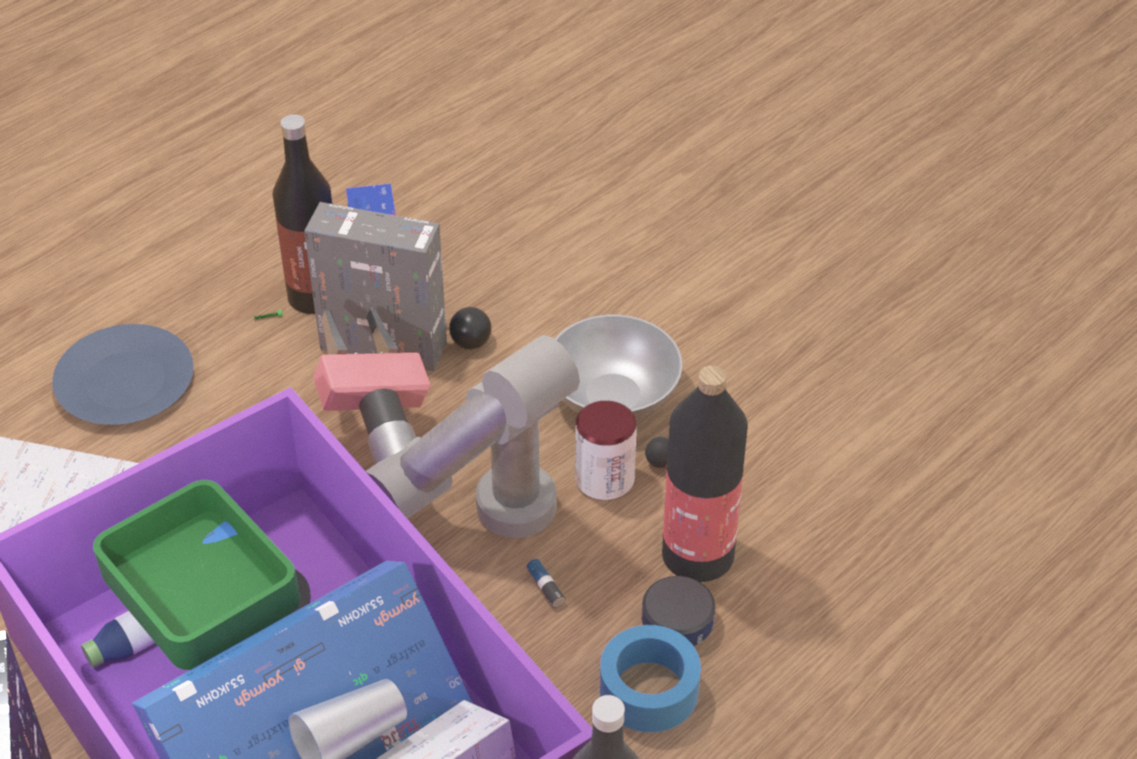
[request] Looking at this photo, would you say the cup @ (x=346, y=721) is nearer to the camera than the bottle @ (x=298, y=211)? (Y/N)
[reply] Y
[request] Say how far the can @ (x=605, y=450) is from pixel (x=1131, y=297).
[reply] around 0.82 m
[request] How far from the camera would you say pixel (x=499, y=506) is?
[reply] around 2.31 m
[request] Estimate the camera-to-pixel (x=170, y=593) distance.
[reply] around 2.11 m
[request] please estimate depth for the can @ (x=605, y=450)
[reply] around 2.29 m
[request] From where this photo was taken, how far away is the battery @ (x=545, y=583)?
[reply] around 2.26 m
